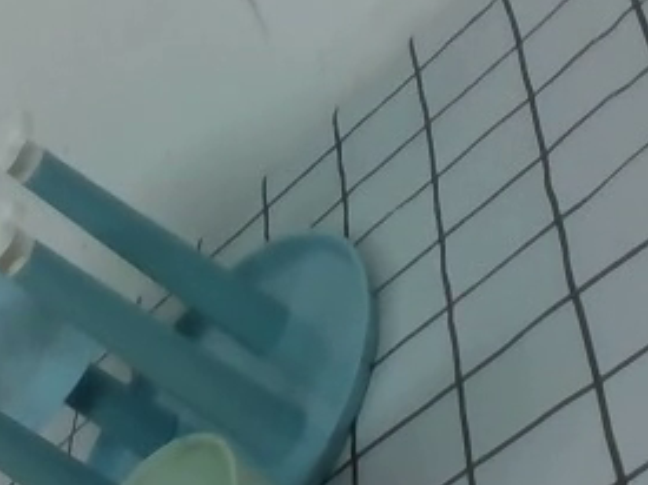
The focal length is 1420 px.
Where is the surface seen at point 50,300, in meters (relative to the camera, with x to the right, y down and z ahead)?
(-0.084, 0.018, 0.434)

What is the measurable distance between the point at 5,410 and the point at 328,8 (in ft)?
0.716

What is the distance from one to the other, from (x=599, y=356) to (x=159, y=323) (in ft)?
0.449

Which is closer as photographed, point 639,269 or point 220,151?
point 639,269

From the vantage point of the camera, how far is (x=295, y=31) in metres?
0.601

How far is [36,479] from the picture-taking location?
1.514 ft

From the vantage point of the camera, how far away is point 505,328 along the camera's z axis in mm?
439

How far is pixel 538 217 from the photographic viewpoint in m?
0.461

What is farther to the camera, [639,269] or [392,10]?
[392,10]

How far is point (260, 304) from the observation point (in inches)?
20.48

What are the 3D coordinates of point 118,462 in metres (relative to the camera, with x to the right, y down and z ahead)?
(-0.080, 0.086, 0.545)

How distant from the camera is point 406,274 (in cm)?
50.0

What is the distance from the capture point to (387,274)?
1.671 feet

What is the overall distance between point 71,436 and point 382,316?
183mm

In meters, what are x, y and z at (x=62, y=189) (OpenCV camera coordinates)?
(-0.091, -0.019, 0.495)

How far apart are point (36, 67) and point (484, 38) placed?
186 millimetres

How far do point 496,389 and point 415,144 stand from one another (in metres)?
0.152

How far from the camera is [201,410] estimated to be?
0.457 m

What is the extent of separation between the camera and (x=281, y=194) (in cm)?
61.5

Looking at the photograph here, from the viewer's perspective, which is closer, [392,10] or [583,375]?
[583,375]

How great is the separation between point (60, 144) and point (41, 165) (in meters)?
0.134
